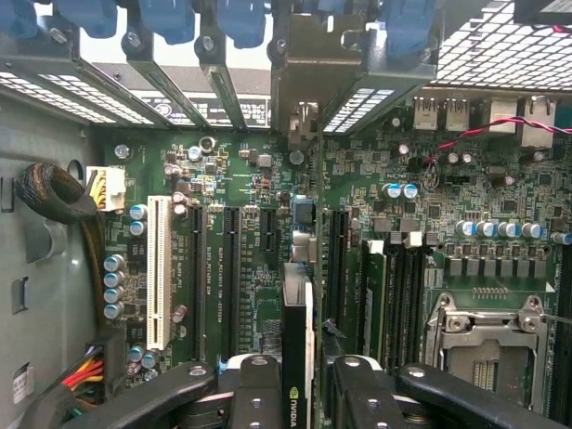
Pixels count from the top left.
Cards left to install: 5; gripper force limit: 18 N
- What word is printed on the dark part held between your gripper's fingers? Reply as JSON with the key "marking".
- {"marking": "NVIDIA"}
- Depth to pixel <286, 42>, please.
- about 3.9 inches
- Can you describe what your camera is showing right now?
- My black gripper is holding a dark card upright over a green circuit board with slots and chips inside a metal computer case.
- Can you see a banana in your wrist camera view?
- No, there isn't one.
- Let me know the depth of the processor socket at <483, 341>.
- about 8.6 inches
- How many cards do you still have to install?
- I still have 5 cards to install.
